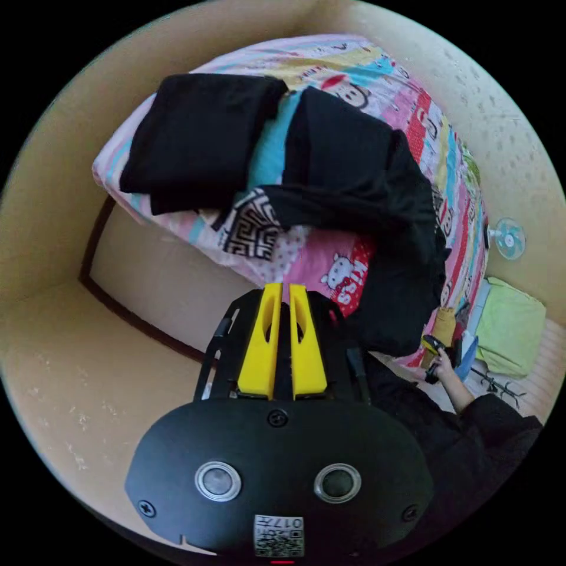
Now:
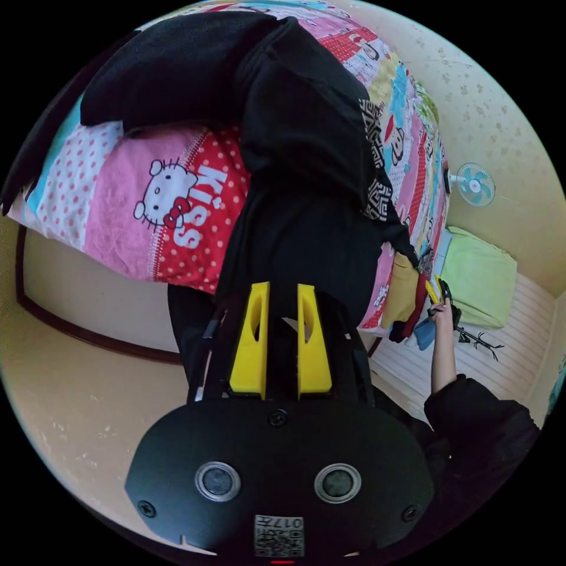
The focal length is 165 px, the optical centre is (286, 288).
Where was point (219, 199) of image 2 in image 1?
[361, 281]
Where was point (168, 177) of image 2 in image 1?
[341, 265]
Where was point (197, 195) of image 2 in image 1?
[353, 278]
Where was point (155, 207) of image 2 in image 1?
[333, 280]
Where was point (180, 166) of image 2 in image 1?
[347, 260]
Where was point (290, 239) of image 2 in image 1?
[386, 304]
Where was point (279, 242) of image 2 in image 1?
[381, 306]
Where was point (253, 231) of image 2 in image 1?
[373, 300]
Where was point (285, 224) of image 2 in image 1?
[386, 297]
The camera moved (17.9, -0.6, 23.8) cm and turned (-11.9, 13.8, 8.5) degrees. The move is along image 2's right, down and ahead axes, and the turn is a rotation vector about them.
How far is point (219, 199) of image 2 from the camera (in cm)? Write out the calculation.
In image 1: (361, 281)
Lens distortion: too large to triangulate
Depth by eye: about 19.8 cm
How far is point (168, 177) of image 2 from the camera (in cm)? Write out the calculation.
In image 1: (341, 265)
Lens distortion: too large to triangulate
Depth by eye: about 15.4 cm
